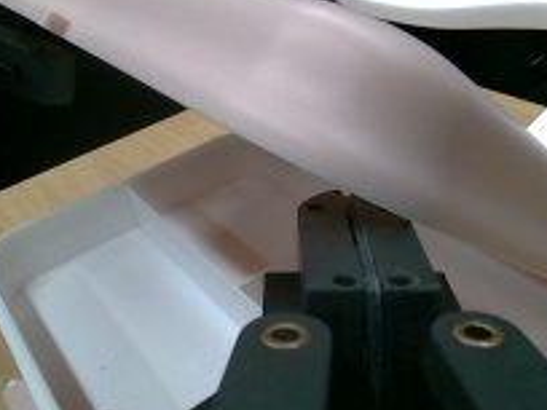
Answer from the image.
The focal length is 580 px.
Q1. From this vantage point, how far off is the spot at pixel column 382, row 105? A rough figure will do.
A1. Approximately 82 millimeters

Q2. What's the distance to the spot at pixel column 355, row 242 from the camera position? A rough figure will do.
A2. Approximately 91 millimeters

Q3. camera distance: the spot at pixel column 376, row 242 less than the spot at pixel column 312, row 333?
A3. No

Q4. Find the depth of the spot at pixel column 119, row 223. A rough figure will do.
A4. Approximately 299 millimeters

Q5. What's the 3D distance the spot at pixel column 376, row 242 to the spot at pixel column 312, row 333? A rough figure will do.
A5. Approximately 25 millimeters

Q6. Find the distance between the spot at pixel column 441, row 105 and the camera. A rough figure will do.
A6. Approximately 82 millimeters

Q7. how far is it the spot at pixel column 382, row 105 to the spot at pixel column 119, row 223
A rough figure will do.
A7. Approximately 238 millimeters

